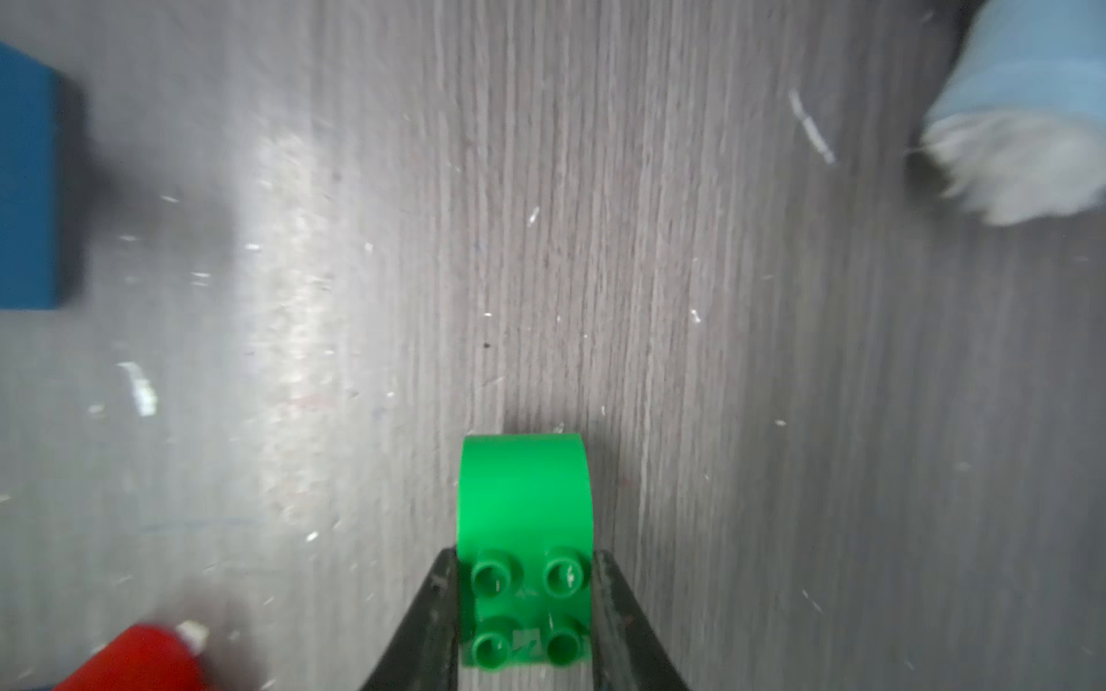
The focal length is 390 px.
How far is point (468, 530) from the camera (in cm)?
8.6
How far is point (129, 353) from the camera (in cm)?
11.5
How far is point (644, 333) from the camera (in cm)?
11.9
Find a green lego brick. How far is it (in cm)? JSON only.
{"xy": [524, 485], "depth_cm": 9.0}
